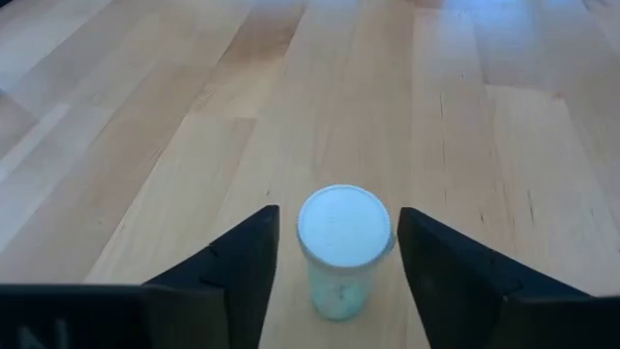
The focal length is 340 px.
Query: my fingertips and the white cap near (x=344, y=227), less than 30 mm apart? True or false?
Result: True
